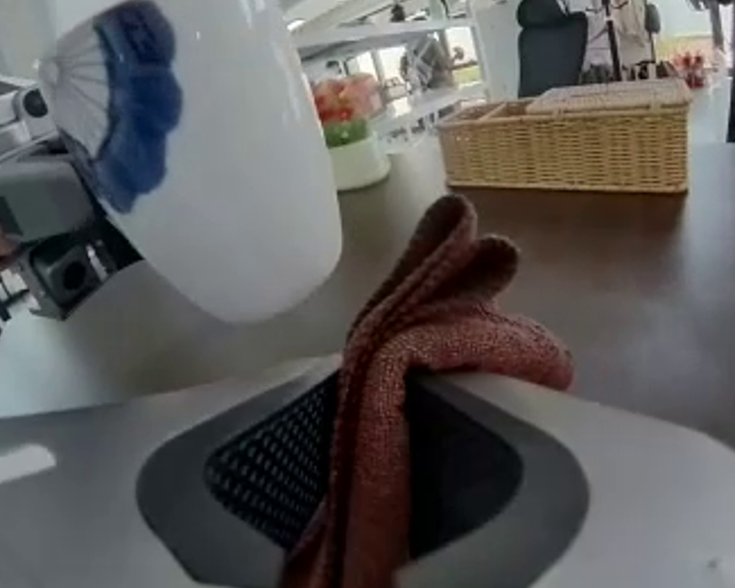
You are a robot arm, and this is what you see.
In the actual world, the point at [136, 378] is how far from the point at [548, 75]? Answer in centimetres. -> Looks like 152.6 cm.
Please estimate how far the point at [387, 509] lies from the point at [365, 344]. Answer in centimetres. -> I get 5.2 cm.
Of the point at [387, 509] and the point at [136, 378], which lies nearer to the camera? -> It looks like the point at [387, 509] is nearer.
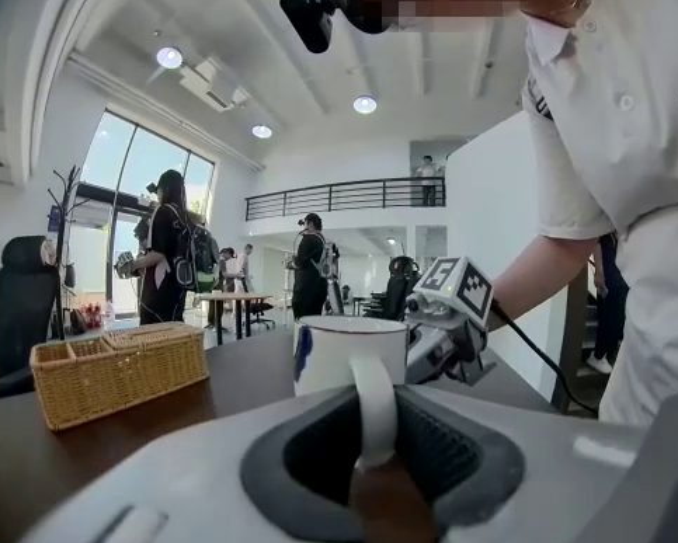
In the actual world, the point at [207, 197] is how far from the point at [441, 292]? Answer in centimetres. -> Looks like 671.7 cm.
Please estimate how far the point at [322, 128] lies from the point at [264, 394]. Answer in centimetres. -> I get 677.3 cm.
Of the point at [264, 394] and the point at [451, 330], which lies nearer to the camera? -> It looks like the point at [451, 330] is nearer.
